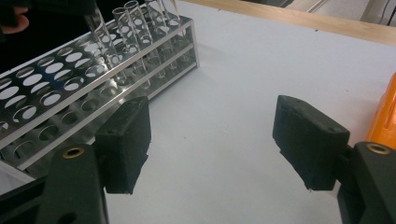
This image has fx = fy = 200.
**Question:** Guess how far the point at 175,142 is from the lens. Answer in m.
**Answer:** 0.224 m.

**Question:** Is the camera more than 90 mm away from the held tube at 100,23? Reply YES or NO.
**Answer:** YES.

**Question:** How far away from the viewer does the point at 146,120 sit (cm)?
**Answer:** 9.7 cm.

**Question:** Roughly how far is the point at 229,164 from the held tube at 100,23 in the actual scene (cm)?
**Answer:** 18.2 cm.

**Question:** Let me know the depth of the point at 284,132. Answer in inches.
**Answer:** 3.6 in.

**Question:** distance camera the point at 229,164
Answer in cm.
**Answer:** 19.8 cm.

